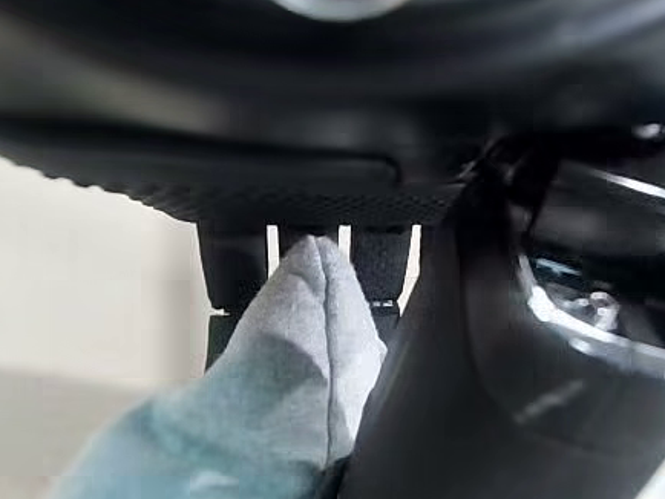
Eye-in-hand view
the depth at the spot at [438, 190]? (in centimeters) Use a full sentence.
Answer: The estimated depth of the spot at [438, 190] from the camera is 7.4 cm.
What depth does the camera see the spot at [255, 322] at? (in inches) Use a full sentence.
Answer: In this image, the depth of the spot at [255, 322] is roughly 3.5 in.
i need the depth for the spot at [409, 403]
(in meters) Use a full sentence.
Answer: In camera coordinates, the spot at [409, 403] has a depth of 0.067 m.
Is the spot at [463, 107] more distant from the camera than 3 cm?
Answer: Yes
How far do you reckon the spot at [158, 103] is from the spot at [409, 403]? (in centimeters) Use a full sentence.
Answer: Measured in 3D, the distance from the spot at [158, 103] to the spot at [409, 403] is 5.2 cm.
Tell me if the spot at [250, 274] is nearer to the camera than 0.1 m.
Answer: No
